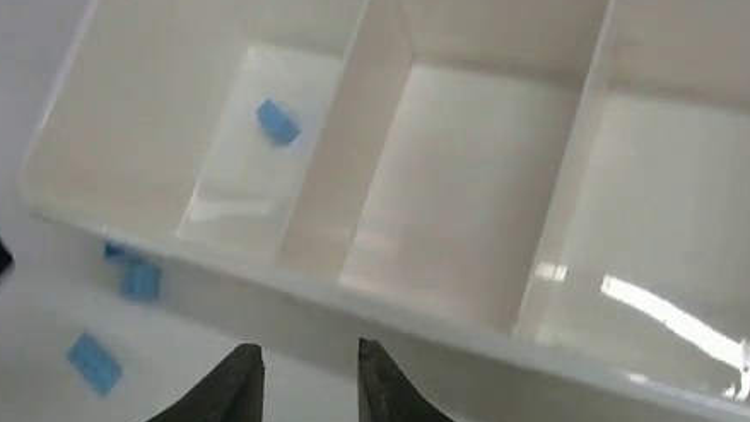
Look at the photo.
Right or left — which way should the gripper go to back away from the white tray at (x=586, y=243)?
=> Left.
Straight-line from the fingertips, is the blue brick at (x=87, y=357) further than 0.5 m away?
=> No.
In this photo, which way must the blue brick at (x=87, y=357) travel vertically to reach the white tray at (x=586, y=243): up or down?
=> Up.
